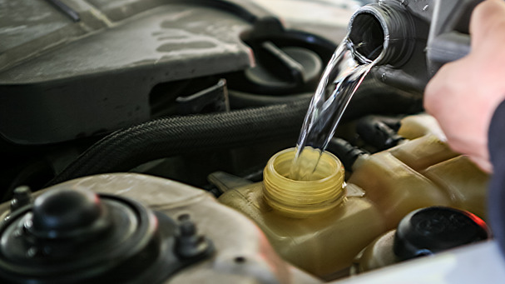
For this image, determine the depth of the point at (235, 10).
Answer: About 94.9 cm
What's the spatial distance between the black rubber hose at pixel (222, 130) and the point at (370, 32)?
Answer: About 15.4 cm
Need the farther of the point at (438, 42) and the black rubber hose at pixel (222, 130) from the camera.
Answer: The black rubber hose at pixel (222, 130)
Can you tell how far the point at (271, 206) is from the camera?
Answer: About 66.1 cm
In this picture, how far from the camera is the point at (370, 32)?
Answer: About 69.7 cm
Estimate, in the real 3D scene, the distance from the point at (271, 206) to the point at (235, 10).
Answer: About 34.5 cm
